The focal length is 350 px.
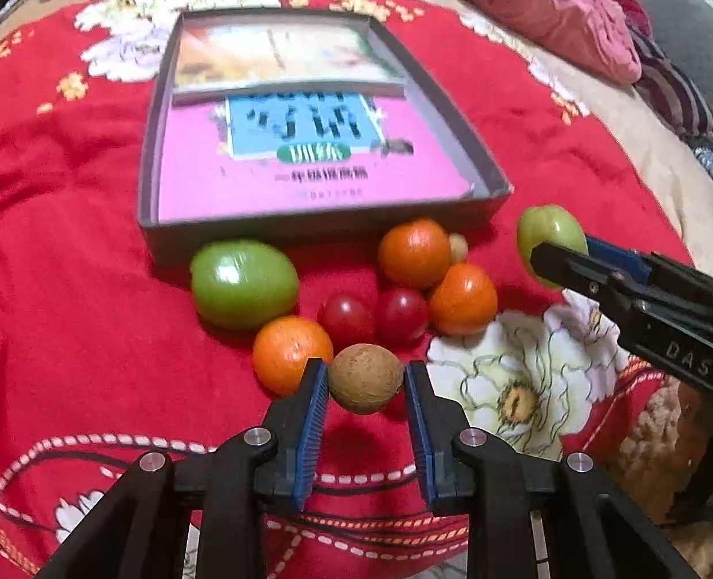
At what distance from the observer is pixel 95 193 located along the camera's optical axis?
7.00 inches

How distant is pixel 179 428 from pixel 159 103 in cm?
21.0

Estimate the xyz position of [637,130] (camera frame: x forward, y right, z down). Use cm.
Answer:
(48.4, 56.0, -31.5)

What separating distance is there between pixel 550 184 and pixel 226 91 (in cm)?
29.4

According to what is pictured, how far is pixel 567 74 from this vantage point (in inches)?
19.74

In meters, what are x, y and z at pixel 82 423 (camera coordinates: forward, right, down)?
(0.122, -0.132, 0.065)

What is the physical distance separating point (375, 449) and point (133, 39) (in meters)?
0.428

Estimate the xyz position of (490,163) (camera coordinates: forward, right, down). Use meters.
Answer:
(0.227, 0.095, -0.090)

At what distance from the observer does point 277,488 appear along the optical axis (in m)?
0.068

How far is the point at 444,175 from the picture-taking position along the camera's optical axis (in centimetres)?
24.8

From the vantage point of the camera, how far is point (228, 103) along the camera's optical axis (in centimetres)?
23.2

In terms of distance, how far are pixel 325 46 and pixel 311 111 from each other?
0.386 feet

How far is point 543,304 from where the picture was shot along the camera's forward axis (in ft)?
0.713

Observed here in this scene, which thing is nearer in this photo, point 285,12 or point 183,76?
point 183,76

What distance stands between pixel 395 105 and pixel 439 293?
0.187 m

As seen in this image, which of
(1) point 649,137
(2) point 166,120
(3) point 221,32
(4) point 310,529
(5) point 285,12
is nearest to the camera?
(4) point 310,529

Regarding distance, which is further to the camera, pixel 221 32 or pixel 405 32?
pixel 405 32

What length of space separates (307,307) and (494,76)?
37.3 centimetres

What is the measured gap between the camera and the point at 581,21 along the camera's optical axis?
47.4 cm

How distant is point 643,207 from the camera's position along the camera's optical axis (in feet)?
1.070

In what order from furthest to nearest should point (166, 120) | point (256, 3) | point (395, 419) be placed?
point (256, 3) → point (166, 120) → point (395, 419)

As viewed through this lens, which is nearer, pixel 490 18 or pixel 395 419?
pixel 395 419

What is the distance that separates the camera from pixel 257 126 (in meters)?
0.227
